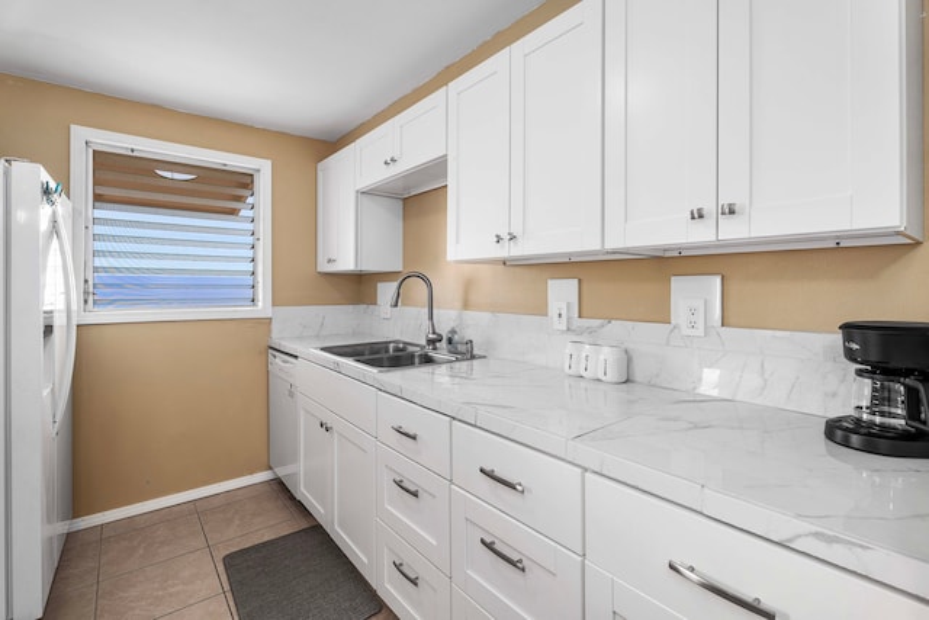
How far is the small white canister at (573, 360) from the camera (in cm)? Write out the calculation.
Edges: (575, 340), (572, 375)
Physical size ≈ 13.2 cm
Size in the image = √((575 − 572)² + (375 − 340)²) = 35 px
Focal length ≈ 460 px
Distance = focal length × physical size ÷ size in the image = 460 × 13.2 ÷ 35 = 173.5 cm
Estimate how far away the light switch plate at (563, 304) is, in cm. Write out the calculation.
Edges: (563, 278), (563, 330)
Physical size ≈ 21.3 cm
Size in the image = 330 − 278 = 52 px
Distance = focal length × physical size ÷ size in the image = 460 × 21.3 ÷ 52 = 188.4 cm
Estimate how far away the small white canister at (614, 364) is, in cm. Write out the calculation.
Edges: (612, 346), (612, 384)
Physical size ≈ 13.1 cm
Size in the image = 384 − 346 = 38 px
Distance = focal length × physical size ÷ size in the image = 460 × 13.1 ÷ 38 = 158.6 cm
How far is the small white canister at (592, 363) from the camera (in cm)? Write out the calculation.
Edges: (591, 344), (588, 379)
Physical size ≈ 12.5 cm
Size in the image = √((591 − 588)² + (379 − 344)²) = 35 px
Distance = focal length × physical size ÷ size in the image = 460 × 12.5 ÷ 35 = 164.3 cm
